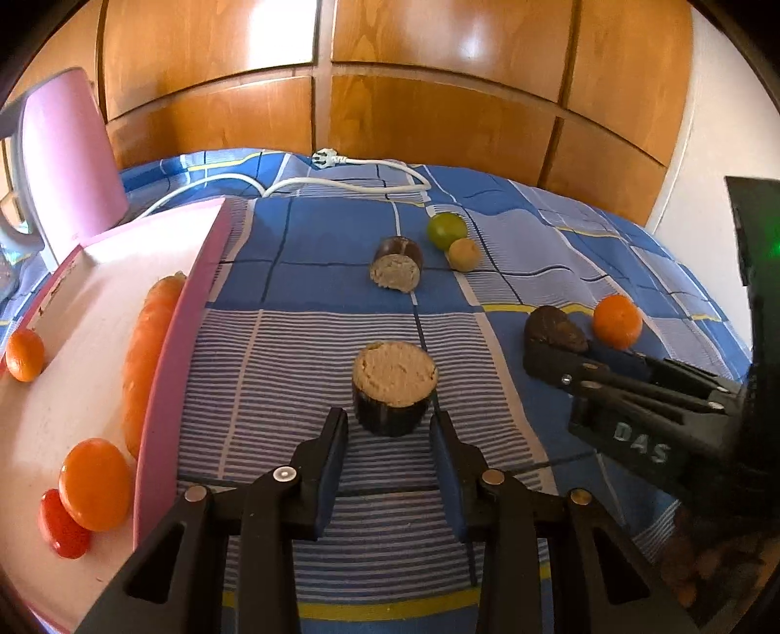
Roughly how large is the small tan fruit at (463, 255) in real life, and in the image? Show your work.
Physical size ≈ 2.5 cm
Opposite edges: (457, 239), (470, 271)
Apparent size = sqrt((470 - 457)^2 + (271 - 239)^2) = 35 px
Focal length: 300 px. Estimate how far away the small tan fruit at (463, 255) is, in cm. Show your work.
Distance = focal length * physical size / apparent size = 300 * 2.5 / 35 = 21.4 cm
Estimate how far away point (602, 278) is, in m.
0.236
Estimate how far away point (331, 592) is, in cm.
7.2
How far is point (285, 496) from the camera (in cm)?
6.8
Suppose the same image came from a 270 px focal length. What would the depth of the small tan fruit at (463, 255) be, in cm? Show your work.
Distance = focal length * physical size / apparent size = 270 * 2.5 / 35 = 19.3 cm
